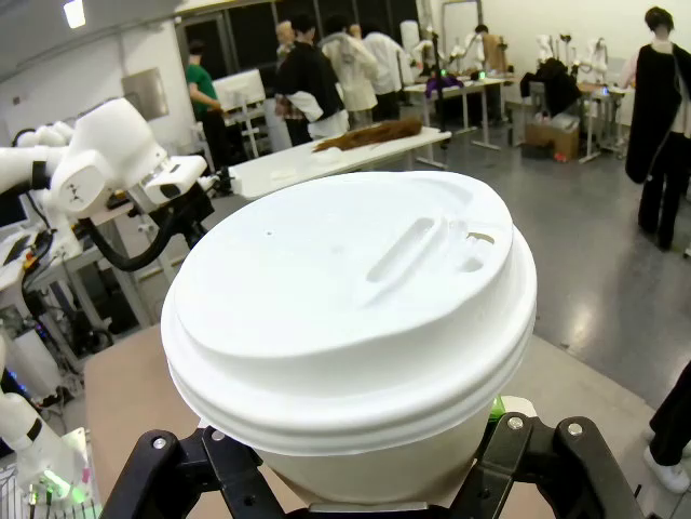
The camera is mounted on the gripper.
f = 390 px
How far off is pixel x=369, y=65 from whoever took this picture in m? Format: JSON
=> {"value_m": 3.34}
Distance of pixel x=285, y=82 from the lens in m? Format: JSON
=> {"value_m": 2.77}
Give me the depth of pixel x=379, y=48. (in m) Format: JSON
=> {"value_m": 4.38}
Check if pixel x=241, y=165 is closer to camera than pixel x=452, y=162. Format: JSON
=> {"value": true}
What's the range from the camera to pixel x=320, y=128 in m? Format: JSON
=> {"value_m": 3.07}
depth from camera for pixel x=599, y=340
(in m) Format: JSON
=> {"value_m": 1.73}
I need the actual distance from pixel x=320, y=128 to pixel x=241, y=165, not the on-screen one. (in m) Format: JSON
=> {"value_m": 1.25}
